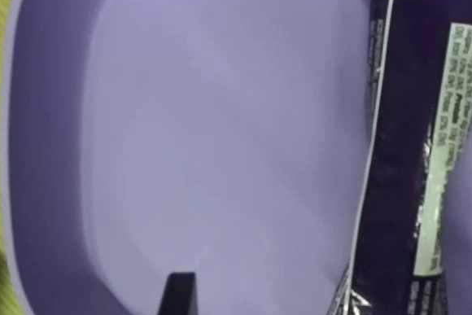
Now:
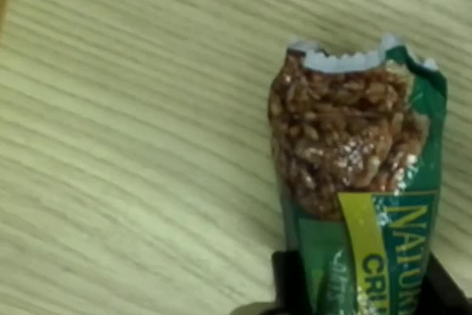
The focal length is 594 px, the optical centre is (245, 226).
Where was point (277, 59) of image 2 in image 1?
out of view
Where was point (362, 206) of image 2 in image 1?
out of view
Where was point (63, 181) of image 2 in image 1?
out of view
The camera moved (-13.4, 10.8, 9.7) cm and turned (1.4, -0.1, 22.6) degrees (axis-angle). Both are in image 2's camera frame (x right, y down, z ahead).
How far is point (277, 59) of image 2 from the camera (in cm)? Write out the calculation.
In image 1: out of view, so can't triangulate
Estimated depth ≈ 16.1 cm
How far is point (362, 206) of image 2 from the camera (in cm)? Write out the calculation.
In image 1: out of view, so can't triangulate
Estimated depth ≈ 13.7 cm
